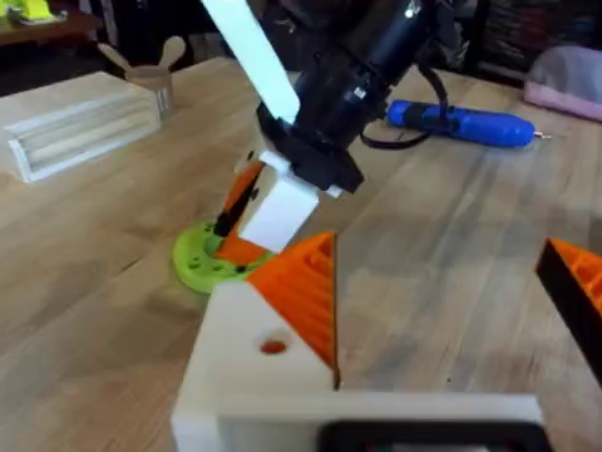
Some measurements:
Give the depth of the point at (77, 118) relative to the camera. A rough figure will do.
565 mm.
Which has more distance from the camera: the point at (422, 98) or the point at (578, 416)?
The point at (422, 98).
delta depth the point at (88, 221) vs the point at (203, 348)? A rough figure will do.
359 mm.
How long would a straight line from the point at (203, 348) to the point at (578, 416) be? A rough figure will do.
316 mm.
